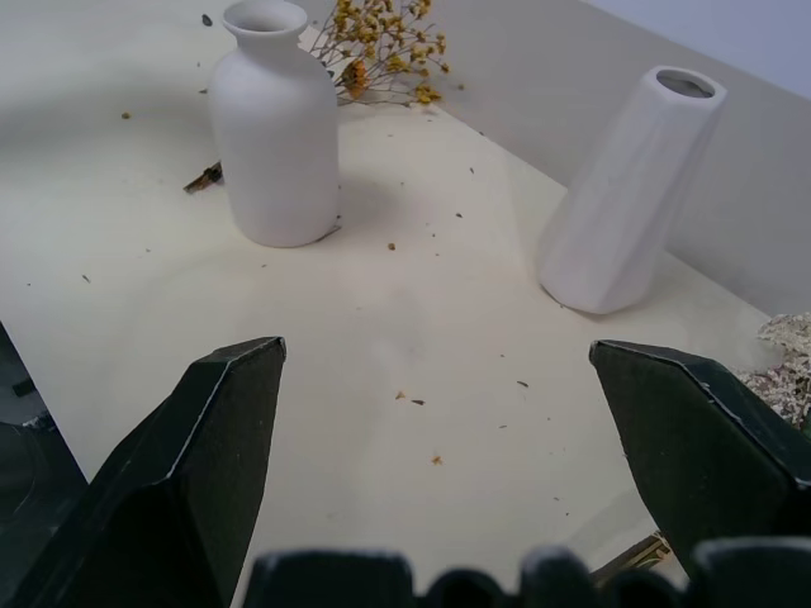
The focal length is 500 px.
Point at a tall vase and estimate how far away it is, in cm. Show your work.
Position in the image: (271, 94)
Opposite edges: (214, 124), (337, 122)
Span in pixels = √((337 − 214)² + (124 − 122)²) = 123 px
Actual span ≈ 7.1 cm
Depth = focal length × actual span ÷ span in pixels = 500 × 7.1 ÷ 123 = 28.9 cm
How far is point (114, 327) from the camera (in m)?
0.288
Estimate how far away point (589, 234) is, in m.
0.302
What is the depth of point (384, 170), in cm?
42.1
